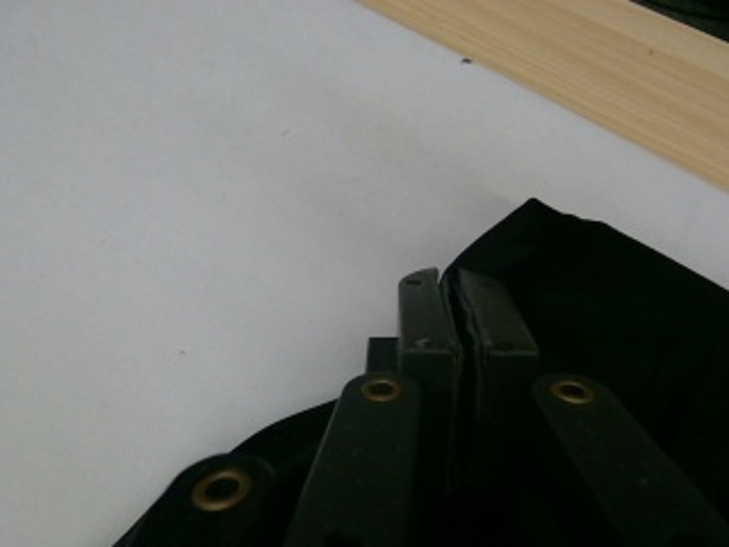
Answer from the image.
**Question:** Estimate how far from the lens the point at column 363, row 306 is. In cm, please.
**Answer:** 12.7 centimeters

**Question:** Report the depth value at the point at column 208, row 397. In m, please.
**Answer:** 0.119 meters

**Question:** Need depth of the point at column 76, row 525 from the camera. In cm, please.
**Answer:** 10.8 centimeters

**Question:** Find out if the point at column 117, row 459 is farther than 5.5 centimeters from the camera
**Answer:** Yes

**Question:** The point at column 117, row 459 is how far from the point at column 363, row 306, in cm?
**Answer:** 6.5 centimeters

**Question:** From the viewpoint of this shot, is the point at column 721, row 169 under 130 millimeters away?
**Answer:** No

